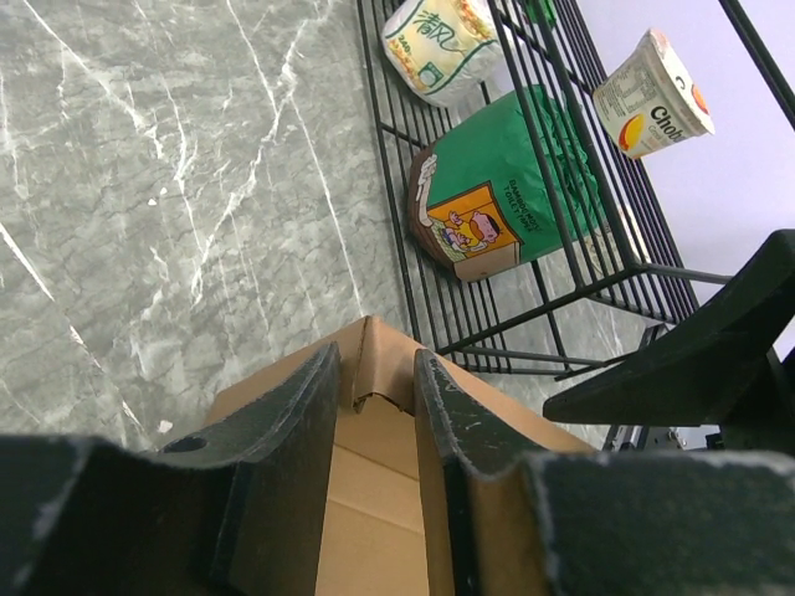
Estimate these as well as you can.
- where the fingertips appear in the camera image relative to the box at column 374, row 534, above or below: above
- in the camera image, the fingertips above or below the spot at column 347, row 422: above
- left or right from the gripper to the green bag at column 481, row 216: right
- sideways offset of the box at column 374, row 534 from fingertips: left 6 mm
